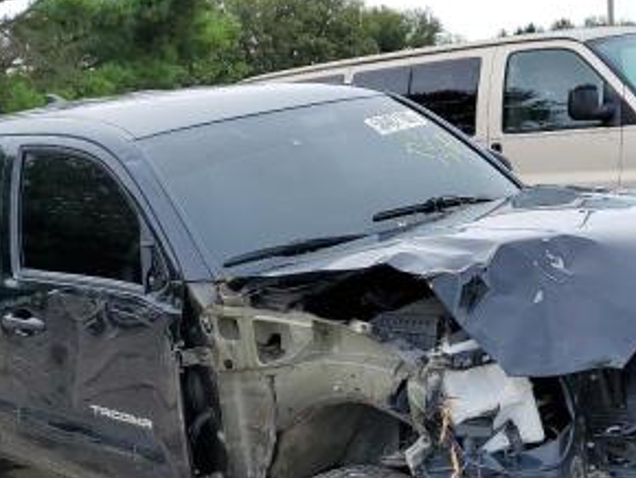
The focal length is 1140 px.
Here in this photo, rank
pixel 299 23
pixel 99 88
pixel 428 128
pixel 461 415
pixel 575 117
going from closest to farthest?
pixel 461 415 < pixel 428 128 < pixel 575 117 < pixel 99 88 < pixel 299 23

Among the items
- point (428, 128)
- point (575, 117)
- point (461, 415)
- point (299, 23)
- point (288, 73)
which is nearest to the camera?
point (461, 415)

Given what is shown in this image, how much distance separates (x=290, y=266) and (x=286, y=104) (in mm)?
1145

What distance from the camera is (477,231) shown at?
3.53m

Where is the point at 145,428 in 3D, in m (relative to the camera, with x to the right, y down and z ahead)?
(-0.59, 0.65, 3.84)

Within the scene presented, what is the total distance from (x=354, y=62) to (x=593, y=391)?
21.7ft

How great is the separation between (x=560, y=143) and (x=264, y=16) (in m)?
36.6

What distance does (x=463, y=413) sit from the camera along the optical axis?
9.85 ft

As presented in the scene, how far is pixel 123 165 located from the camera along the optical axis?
3.99 meters

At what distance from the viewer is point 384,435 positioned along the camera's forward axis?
355cm

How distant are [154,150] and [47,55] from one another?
2153 cm

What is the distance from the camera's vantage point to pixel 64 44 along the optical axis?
80.9 ft

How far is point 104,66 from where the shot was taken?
78.5 ft

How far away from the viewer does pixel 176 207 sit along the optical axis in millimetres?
3831

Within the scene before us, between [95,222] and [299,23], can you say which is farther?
[299,23]

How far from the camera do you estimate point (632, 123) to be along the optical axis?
26.2ft

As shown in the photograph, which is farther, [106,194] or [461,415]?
[106,194]

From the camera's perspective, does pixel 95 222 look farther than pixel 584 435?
Yes

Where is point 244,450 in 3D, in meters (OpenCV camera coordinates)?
(-0.23, 0.67, 3.57)

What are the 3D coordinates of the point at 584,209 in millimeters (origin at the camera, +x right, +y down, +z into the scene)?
(865, -94, 3711)

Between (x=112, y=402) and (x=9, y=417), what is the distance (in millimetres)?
790

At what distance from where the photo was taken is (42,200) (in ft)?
14.3

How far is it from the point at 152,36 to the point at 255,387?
21.8 m
